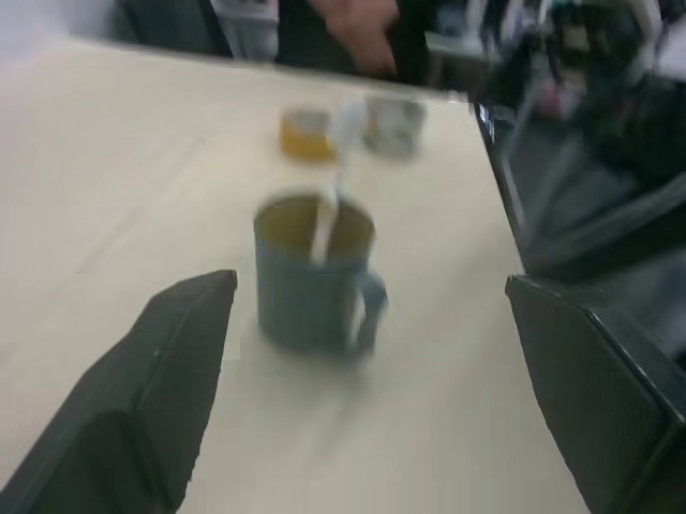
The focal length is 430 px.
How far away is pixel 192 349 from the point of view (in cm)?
7.3

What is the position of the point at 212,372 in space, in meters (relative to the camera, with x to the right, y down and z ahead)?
(-0.026, 0.023, 0.084)

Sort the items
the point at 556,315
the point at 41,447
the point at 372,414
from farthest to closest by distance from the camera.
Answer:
the point at 372,414 → the point at 556,315 → the point at 41,447

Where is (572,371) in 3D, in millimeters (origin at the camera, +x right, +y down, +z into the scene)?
(41, 20, 74)

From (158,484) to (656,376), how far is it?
0.077 meters

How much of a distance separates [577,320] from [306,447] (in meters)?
0.225

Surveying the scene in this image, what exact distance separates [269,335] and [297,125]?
327 millimetres

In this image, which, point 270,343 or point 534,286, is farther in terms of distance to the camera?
point 270,343

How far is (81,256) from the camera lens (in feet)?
1.211

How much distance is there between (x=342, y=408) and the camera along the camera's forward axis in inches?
11.10

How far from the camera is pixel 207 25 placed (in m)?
0.927

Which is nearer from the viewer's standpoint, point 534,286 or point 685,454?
point 685,454

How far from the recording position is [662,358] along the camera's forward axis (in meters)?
0.062

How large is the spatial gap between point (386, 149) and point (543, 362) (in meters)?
0.525

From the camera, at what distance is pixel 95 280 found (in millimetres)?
349

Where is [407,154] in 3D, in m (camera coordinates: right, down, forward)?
(0.090, -0.144, 0.583)

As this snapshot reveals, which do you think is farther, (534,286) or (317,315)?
(317,315)

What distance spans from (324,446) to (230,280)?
200 millimetres

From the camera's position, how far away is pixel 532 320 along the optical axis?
9.0 cm

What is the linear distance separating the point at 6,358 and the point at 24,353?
10mm

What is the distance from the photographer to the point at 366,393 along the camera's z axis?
29.1 centimetres

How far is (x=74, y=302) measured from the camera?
1.079 feet

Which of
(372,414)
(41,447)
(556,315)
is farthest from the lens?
(372,414)
